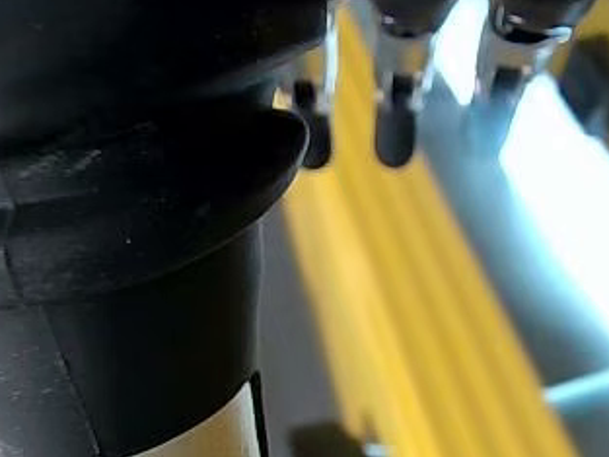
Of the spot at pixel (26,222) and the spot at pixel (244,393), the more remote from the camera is the spot at pixel (244,393).
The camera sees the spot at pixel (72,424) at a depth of 79 millimetres.
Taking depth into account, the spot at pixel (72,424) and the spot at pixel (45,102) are 45 millimetres apart.
